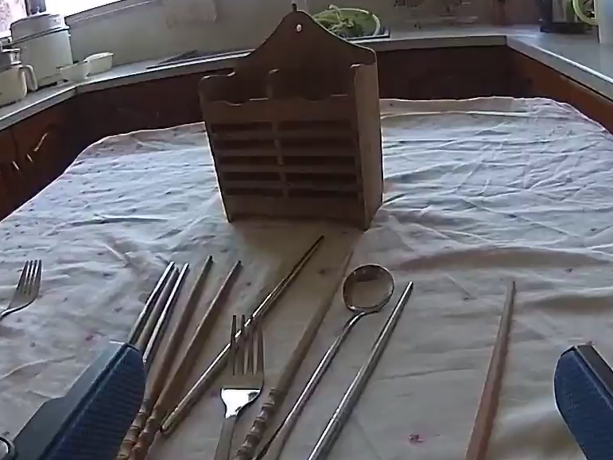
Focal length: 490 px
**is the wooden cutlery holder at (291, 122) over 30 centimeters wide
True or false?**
False.

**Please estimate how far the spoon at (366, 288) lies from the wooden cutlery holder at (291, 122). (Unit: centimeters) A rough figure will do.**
16

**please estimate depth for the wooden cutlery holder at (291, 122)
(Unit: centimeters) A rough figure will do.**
41

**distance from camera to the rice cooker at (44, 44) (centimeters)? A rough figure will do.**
161

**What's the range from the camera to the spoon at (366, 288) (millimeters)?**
349

